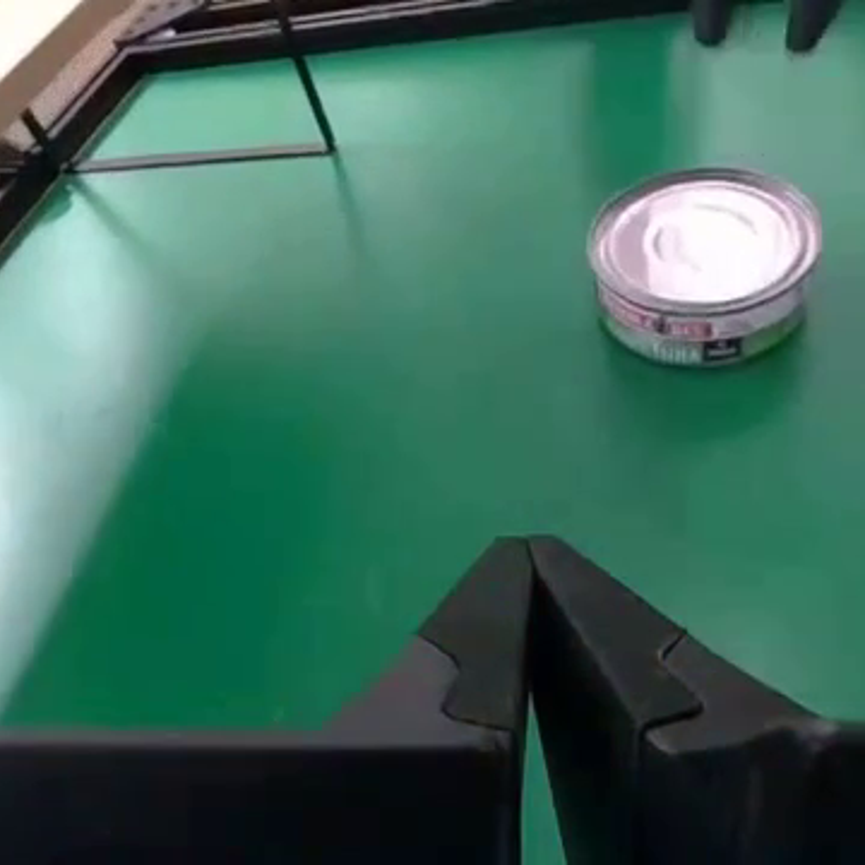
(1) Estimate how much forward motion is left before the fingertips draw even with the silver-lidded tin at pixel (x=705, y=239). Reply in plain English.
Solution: It's 21.5 centimetres.
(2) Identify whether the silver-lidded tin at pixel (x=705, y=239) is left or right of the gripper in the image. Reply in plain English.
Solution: Right.
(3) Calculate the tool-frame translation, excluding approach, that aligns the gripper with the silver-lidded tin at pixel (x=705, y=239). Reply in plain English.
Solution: Move the gripper 8.3 centimetres right and 2.6 centimetres up.
